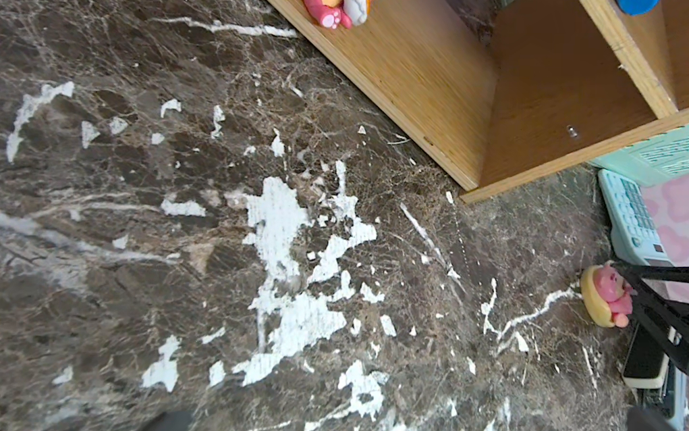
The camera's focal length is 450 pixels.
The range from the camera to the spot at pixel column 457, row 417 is 12.5 inches.
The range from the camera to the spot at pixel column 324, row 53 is 12.0 inches.
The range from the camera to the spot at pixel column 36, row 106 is 8.5 inches.
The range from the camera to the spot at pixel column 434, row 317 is 12.8 inches.
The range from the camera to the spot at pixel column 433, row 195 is 14.1 inches.
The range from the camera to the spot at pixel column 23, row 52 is 8.5 inches.
